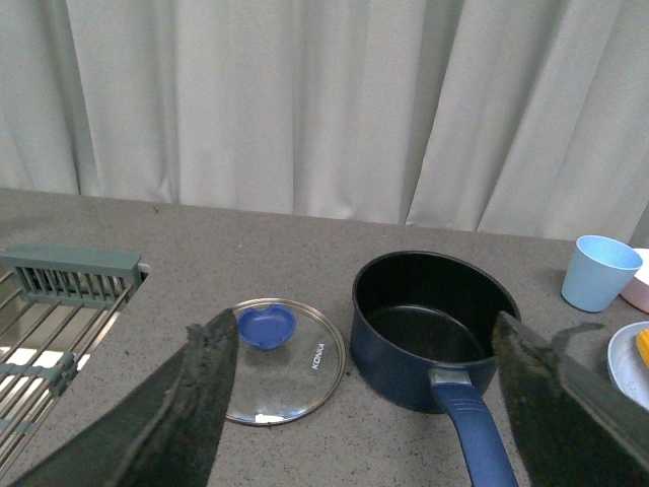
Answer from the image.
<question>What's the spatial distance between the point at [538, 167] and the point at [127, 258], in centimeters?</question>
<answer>64.2 cm</answer>
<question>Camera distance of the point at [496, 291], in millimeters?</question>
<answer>451 mm</answer>
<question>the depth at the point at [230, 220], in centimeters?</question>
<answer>69.6 cm</answer>
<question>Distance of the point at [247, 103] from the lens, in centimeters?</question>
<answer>61.4 cm</answer>
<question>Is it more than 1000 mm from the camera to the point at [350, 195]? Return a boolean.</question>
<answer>false</answer>
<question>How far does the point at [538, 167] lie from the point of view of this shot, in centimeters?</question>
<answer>63.3 cm</answer>
